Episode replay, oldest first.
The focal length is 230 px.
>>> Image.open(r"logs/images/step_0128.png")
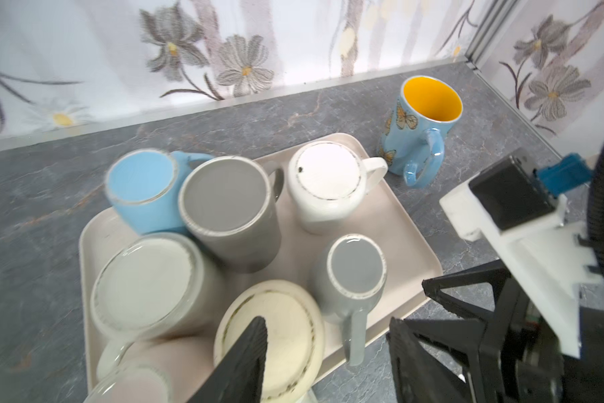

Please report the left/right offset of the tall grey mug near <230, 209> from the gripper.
left by 8.1 centimetres
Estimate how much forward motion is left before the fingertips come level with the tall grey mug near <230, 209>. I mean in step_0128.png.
10.6 centimetres
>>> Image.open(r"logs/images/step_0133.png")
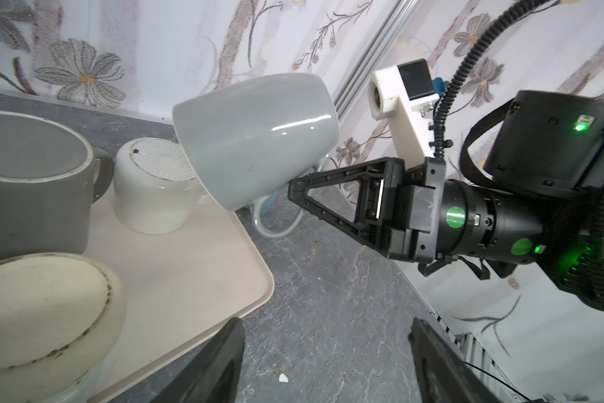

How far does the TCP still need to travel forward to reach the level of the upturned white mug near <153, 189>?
16.4 centimetres
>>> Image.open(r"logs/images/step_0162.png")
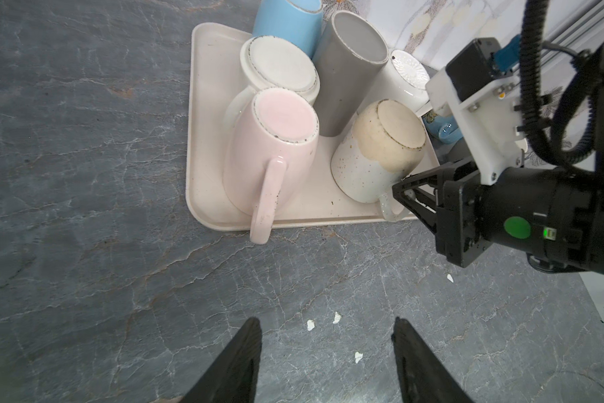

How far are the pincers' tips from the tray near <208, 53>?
33.8 centimetres
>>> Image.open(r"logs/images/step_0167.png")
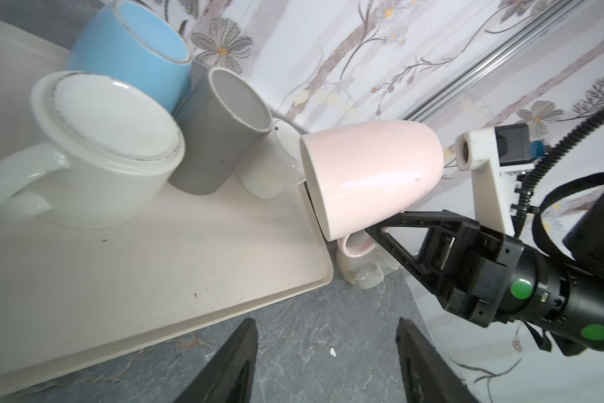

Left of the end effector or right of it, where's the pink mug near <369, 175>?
right
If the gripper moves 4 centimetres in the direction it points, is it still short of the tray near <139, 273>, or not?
yes
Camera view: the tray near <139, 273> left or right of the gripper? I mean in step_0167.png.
left
